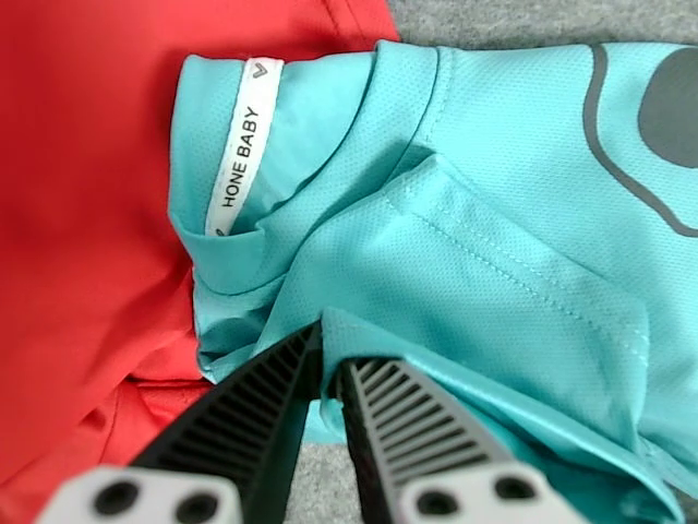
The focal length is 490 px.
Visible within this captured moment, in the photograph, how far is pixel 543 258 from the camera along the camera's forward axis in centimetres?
15.1

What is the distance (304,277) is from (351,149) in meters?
0.041

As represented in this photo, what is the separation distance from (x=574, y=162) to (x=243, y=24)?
0.355 ft

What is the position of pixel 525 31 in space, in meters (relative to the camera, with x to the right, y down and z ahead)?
(0.061, -0.074, 0.164)

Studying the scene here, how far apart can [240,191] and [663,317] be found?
0.138 meters

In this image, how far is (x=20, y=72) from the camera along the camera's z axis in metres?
0.143

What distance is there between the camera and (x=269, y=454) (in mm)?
88

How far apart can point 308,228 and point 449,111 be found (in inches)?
2.14

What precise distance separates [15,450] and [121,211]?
8.4 centimetres

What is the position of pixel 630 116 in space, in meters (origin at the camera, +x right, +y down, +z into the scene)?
(0.089, -0.043, 0.152)

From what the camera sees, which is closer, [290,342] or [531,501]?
[531,501]

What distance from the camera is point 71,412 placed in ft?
0.509

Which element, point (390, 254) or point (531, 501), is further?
point (390, 254)

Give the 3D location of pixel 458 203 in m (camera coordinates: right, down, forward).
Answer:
(0.035, -0.016, 0.147)

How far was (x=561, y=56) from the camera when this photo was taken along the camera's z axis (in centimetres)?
14.8

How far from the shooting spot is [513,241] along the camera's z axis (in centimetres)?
15.0

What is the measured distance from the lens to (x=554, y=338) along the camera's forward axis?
5.84 inches

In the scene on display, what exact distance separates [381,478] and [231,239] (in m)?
0.084

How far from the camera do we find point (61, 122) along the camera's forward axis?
14.7cm

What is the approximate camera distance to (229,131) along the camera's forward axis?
14.0cm
